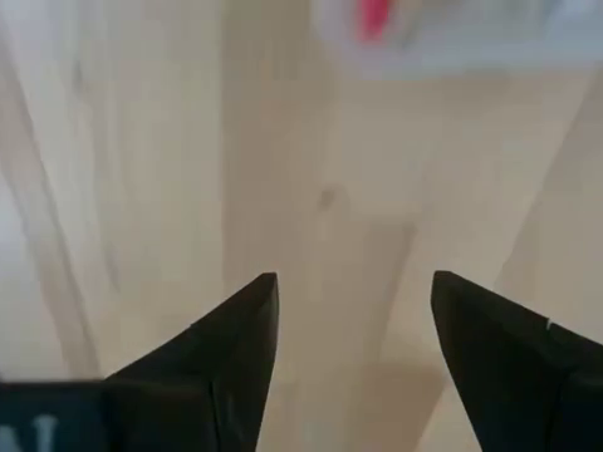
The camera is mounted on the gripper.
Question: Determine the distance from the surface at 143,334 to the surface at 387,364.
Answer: Just about 15.9 centimetres.

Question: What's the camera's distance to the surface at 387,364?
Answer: 24.3 centimetres, roughly.

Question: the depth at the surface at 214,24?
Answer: Around 16.2 centimetres.

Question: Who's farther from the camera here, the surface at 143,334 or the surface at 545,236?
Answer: The surface at 143,334 lies farther out.

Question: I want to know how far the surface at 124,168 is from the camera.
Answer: It's 20.7 centimetres away.

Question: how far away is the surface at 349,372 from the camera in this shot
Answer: 25.3 centimetres.

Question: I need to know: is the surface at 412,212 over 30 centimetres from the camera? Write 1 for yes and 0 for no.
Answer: 0

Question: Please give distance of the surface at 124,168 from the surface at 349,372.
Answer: I get 17.5 centimetres.

